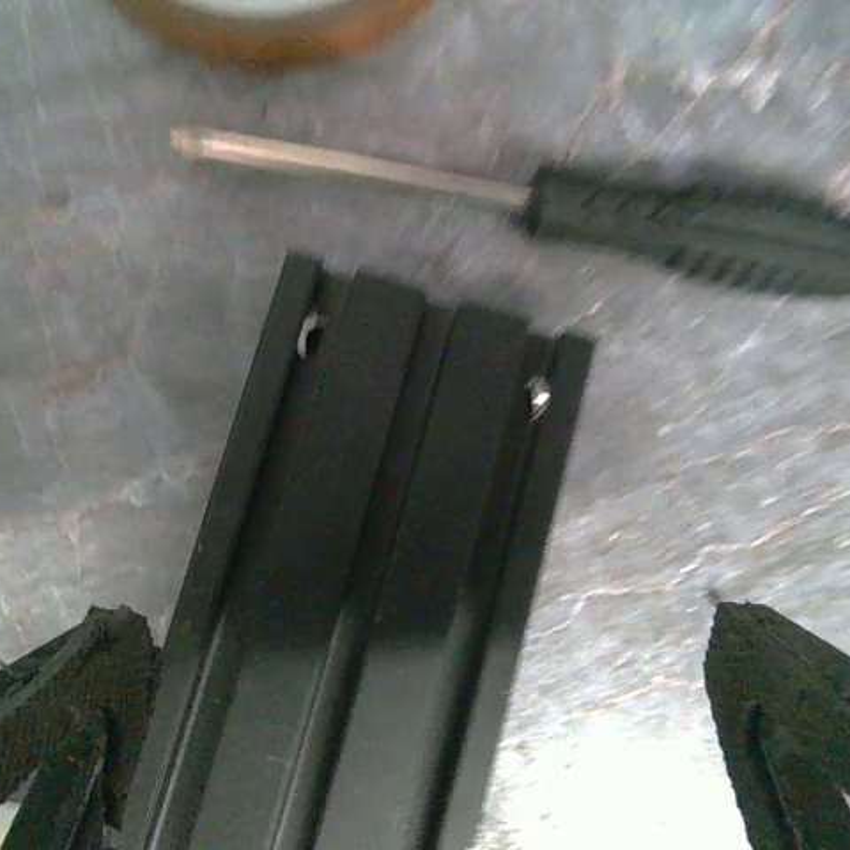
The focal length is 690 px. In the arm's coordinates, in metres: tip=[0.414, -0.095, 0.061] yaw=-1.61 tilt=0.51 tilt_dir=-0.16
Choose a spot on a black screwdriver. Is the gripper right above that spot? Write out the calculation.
Black screwdriver: pixel (757, 238)
Going straight down, the gripper lands at: (432, 635)
Gap right in the image ≈ 0.069 m
Gap up in the image ≈ 0.076 m
Image right, in the arm's axes = (cos(yaw), sin(yaw)) = (cos(-1.61), sin(-1.61)) = (-0.039, -0.999)
Image up, in the arm's axes = (-sin(yaw), cos(yaw)) = (0.999, -0.039)
Move = gap right × image right + gap up × image up = 0.069 × (-0.039, -0.999) + 0.076 × (0.999, -0.039) = (0.073, -0.072) m
Target = tip + move = (0.414, -0.095) + (0.073, -0.072) = (0.487, -0.167) m
Length of the move = √(0.073² + (-0.072)²) = 0.103 m
Lined up (within 0.02 m)? 0.103 ≥ 0.02, so no
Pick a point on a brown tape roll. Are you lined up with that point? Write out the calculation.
Brown tape roll: pixel (254, 34)
Going straight down, the gripper lands at: (432, 635)
Gap right in the image ≈ -0.035 m
Gap up in the image ≈ 0.117 m
Image right, in the arm's axes = (cos(yaw), sin(yaw)) = (cos(-1.61), sin(-1.61)) = (-0.039, -0.999)
Image up, in the arm's axes = (-sin(yaw), cos(yaw)) = (0.999, -0.039)
Move = gap right × image right + gap up × image up = -0.035 × (-0.039, -0.999) + 0.117 × (0.999, -0.039) = (0.118, 0.030) m
Target = tip + move = (0.414, -0.095) + (0.118, 0.030) = (0.532, -0.065) m
Length of the move = √(0.118² + 0.030²) = 0.122 m
Lined up (within 0.02 m)? 0.122 ≥ 0.02, so no
